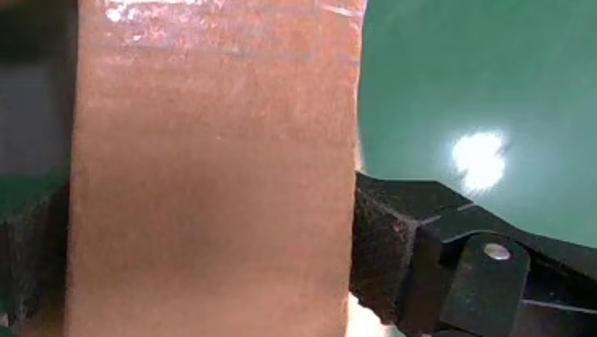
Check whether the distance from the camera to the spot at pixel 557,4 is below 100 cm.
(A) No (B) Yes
B
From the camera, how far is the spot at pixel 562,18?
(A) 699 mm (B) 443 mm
A
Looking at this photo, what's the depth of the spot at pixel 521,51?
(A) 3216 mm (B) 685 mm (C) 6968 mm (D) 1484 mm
B
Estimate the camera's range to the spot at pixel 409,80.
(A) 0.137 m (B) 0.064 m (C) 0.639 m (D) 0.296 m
C
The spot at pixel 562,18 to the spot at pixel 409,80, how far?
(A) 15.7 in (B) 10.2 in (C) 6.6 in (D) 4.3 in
C
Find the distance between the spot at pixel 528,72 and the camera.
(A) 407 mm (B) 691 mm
B
